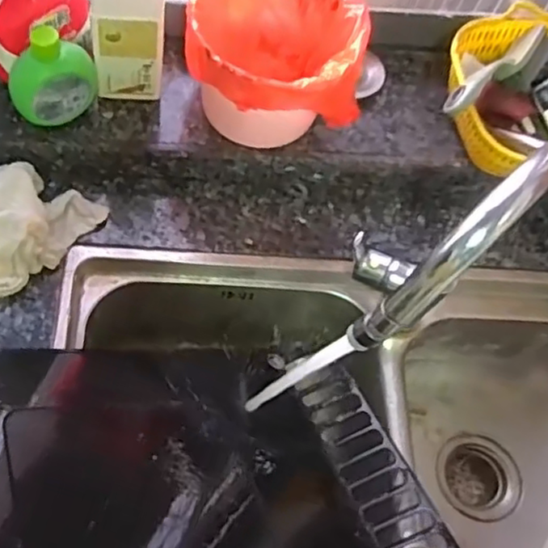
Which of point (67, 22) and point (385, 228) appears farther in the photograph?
point (385, 228)

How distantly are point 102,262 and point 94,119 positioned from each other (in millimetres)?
174

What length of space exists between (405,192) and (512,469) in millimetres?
376

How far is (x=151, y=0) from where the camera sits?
0.616 metres

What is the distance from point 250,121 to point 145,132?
12.6 centimetres

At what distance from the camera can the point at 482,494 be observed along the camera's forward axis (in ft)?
2.840

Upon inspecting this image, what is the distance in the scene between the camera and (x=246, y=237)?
2.434 feet

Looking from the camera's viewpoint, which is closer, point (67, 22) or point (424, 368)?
point (67, 22)

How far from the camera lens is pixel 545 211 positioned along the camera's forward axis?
2.672 ft

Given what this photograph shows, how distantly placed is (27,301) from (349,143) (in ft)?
1.375

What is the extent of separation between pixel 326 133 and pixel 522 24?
9.93 inches

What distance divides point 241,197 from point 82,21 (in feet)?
0.891

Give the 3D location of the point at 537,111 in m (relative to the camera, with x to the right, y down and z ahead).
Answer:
(0.278, -0.177, 0.752)

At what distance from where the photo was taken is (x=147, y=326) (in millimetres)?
784

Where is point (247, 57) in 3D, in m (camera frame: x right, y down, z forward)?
(-0.041, -0.270, 0.788)

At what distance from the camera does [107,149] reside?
71.9 cm

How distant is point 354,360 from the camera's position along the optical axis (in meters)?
0.758

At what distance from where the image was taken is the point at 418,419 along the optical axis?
2.813 ft

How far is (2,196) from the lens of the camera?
0.633 m

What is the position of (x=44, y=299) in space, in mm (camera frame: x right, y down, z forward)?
(-261, 29, 657)
